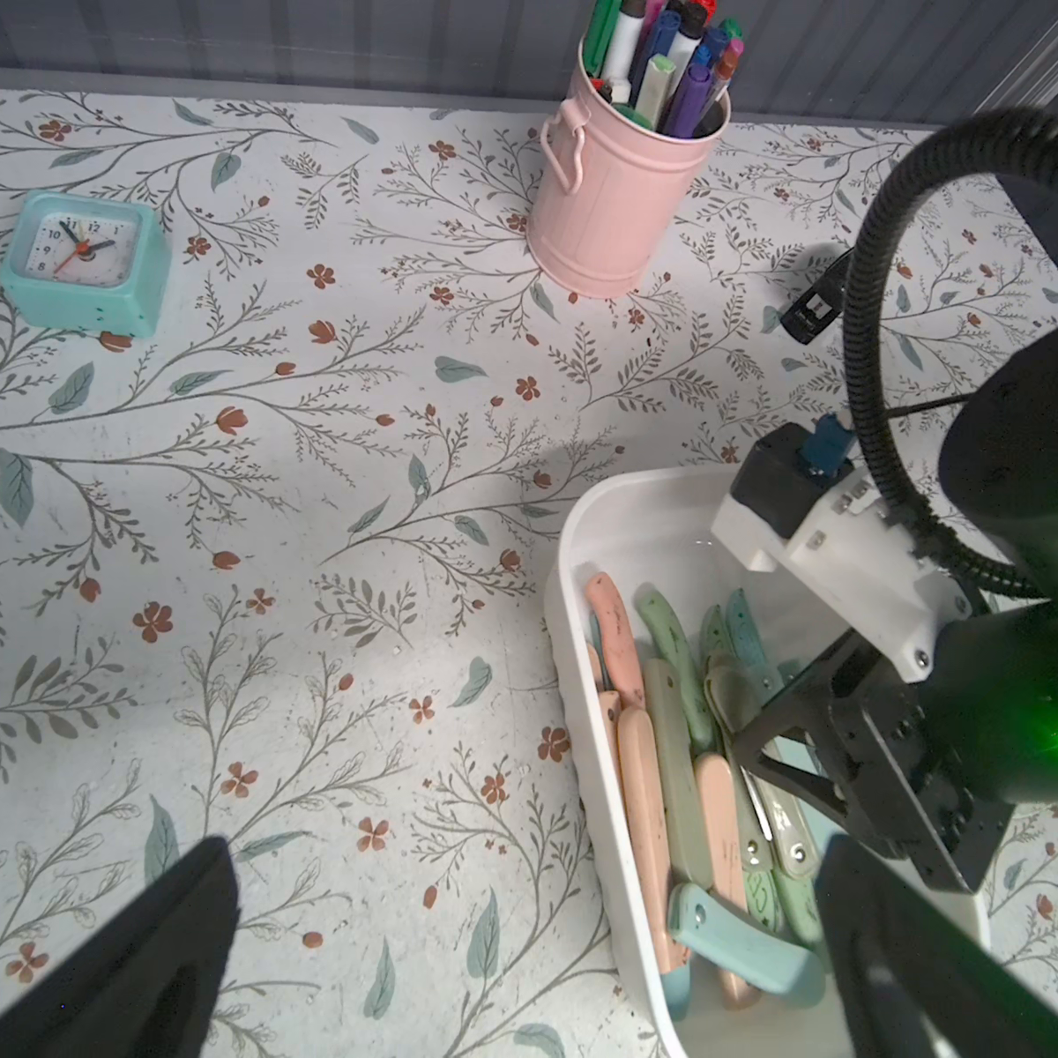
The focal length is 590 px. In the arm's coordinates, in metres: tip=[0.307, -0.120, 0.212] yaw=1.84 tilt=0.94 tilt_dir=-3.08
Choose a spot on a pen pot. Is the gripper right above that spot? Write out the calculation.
Pen pot: at (622, 174)
Spot straight below the gripper: (410, 842)
Offset right in the picture: about 0.087 m
Offset up in the picture: about 0.322 m
Picture right, in the arm's axes = (cos(yaw), sin(yaw)) = (cos(1.84), sin(1.84)) = (-0.266, 0.964)
Picture up, in the arm's axes = (-sin(yaw), cos(yaw)) = (-0.964, -0.266)
Move = offset right * picture right + offset up * picture up = 0.087 * (-0.266, 0.964) + 0.322 * (-0.964, -0.266) = (-0.334, -0.002) m
Target = tip + move = (0.307, -0.120) + (-0.334, -0.002) = (-0.027, -0.122) m
Distance to move = sqrt((-0.334)^2 + (-0.002)^2) = 0.334 m
Lined up (within 0.02 m)? 0.334 >= 0.02, so no
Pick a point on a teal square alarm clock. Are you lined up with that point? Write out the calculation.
Teal square alarm clock: at (86, 266)
Spot straight below the gripper: (410, 842)
Offset right in the picture: about -0.184 m
Offset up in the picture: about 0.248 m
Picture right, in the arm's axes = (cos(yaw), sin(yaw)) = (cos(1.84), sin(1.84)) = (-0.266, 0.964)
Picture up, in the arm's axes = (-sin(yaw), cos(yaw)) = (-0.964, -0.266)
Move = offset right * picture right + offset up * picture up = -0.184 * (-0.266, 0.964) + 0.248 * (-0.964, -0.266) = (-0.190, -0.243) m
Target = tip + move = (0.307, -0.120) + (-0.190, -0.243) = (0.117, -0.363) m
Distance to move = sqrt((-0.190)^2 + (-0.243)^2) = 0.308 m
Lined up (within 0.02 m)? 0.308 >= 0.02, so no
